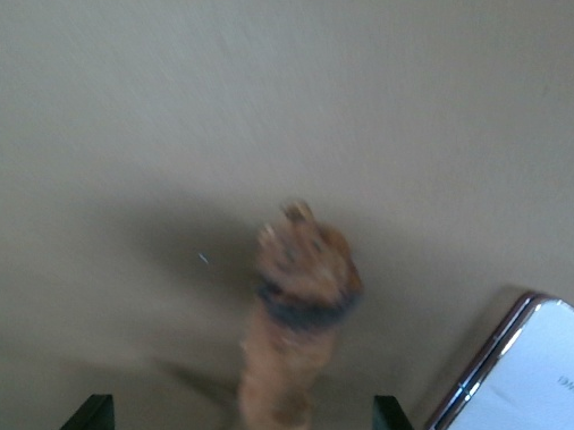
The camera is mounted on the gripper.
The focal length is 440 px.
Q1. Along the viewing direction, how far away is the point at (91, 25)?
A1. 176 mm

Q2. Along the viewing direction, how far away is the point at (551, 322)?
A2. 201 mm

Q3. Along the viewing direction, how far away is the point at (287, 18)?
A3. 180 mm

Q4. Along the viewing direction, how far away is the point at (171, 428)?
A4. 201 mm

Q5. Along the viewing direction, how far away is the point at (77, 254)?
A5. 187 mm

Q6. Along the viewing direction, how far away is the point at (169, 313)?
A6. 194 mm

